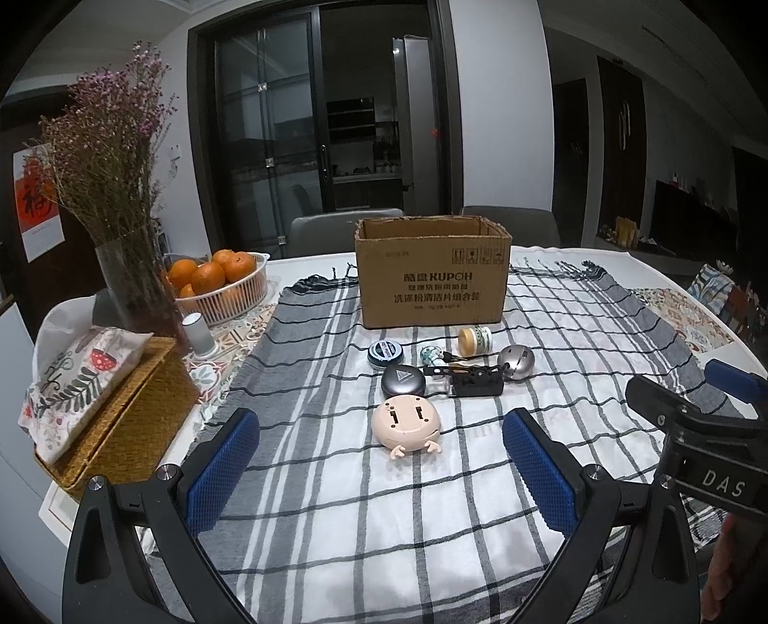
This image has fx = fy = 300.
Question: Between the claim that the small grey cylinder at column 199, row 331 is further left than the silver mouse and the claim that the silver mouse is further left than the small grey cylinder at column 199, row 331, which is correct, the first claim or the second claim?
Answer: the first claim

Question: Suppose the small grey cylinder at column 199, row 331 is to be moved into the silver mouse's column of the photo. Is the needed shift toward the right?
Answer: yes

Question: Which direction should the small grey cylinder at column 199, row 331 be pushed, away from the camera or toward the camera, so it ends up the same distance from the lens as the pink round toy?
Answer: toward the camera

